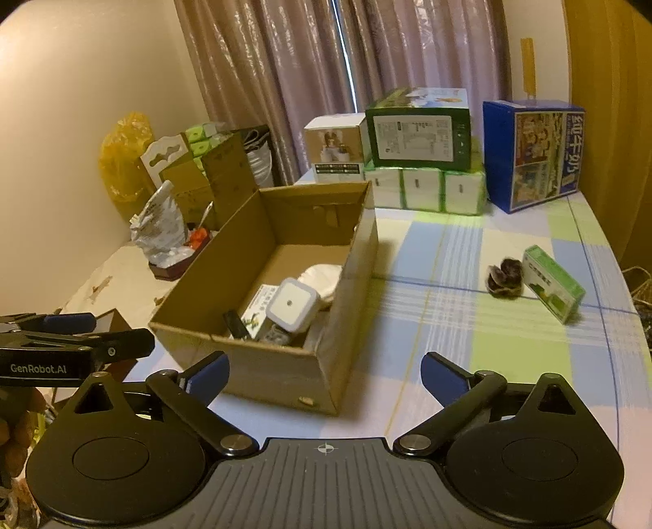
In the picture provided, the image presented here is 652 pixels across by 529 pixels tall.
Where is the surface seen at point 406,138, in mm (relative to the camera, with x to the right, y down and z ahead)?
(158, -278, 532)

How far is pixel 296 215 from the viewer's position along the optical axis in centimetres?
56.0

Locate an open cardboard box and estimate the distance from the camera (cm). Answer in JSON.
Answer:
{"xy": [245, 366], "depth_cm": 29.8}

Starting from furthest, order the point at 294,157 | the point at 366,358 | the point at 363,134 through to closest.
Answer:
the point at 294,157 → the point at 363,134 → the point at 366,358

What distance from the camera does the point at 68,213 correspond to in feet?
3.817

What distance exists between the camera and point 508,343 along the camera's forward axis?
35.0cm

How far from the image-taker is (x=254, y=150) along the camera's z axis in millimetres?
1543

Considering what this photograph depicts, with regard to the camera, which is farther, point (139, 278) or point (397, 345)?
point (139, 278)

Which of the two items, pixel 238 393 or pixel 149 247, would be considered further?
pixel 149 247

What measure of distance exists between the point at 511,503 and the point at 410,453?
2.4 centimetres

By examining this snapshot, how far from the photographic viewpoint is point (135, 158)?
1.253 metres

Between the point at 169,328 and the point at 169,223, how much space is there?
105.8 centimetres

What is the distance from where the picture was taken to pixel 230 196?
138.0cm

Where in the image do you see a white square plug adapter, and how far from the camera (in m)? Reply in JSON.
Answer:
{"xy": [291, 304], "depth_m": 0.408}

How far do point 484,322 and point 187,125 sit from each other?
7.142 feet

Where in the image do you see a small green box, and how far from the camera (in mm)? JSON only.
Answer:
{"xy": [552, 283], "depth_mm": 346}

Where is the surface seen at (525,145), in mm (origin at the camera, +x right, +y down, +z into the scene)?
(393, -267, 459)

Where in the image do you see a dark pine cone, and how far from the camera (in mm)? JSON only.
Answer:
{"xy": [509, 273], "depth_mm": 406}

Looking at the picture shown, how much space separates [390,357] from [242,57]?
74.27 inches

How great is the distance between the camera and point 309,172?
88.5 centimetres

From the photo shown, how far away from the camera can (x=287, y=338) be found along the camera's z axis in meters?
0.408
